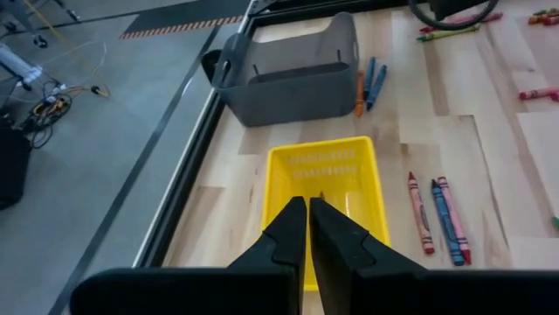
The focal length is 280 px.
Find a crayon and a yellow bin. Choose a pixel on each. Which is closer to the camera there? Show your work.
Crayon: at (422, 223), depth ~ 28.4 cm
Yellow bin: at (328, 167), depth ~ 33.3 cm
Comparison: 28.4 < 33.3
Closer to the camera: crayon
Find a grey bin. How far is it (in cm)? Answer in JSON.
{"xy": [284, 81], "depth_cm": 35.3}
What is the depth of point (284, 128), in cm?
41.6
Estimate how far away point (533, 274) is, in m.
0.035
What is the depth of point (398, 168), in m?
0.332
